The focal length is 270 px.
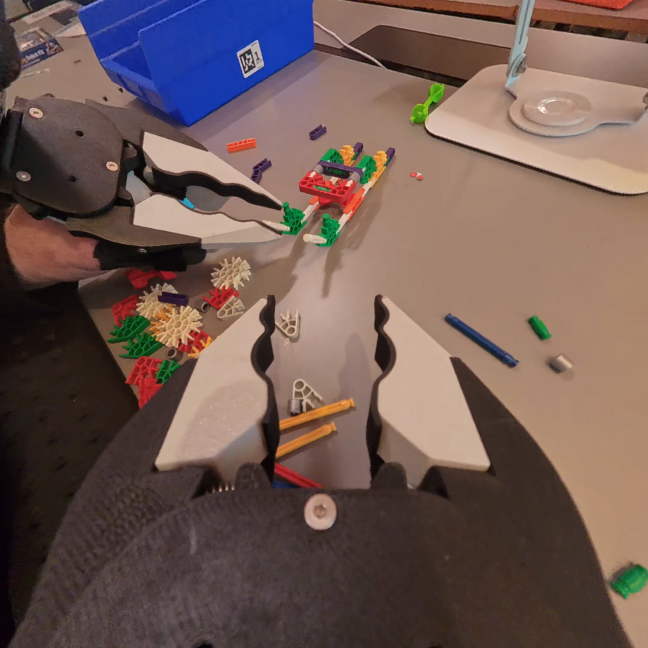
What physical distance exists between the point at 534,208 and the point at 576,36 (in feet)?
1.102

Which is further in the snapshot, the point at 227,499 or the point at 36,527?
the point at 36,527

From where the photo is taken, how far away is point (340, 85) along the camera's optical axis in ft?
1.297

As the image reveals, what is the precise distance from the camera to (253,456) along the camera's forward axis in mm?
71

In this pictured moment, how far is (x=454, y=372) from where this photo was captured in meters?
0.086

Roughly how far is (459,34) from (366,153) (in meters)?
0.303

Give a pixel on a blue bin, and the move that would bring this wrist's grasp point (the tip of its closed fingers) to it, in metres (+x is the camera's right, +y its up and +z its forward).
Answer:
(210, 52), offset (-0.152, 0.347, 0.210)

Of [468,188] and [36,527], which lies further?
[468,188]

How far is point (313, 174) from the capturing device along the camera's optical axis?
0.818 ft

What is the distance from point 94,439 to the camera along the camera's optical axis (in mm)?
185

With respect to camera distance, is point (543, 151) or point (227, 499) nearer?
point (227, 499)

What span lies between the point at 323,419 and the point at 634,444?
18.3 centimetres

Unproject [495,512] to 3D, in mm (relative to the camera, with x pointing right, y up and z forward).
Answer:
(33, -37, 53)

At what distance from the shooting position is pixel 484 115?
308mm

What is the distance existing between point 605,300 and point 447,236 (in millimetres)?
122

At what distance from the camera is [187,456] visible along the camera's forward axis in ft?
0.204

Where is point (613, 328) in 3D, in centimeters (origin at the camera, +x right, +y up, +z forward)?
(20.0, -0.3, 18.8)

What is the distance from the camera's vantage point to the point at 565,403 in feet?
0.564
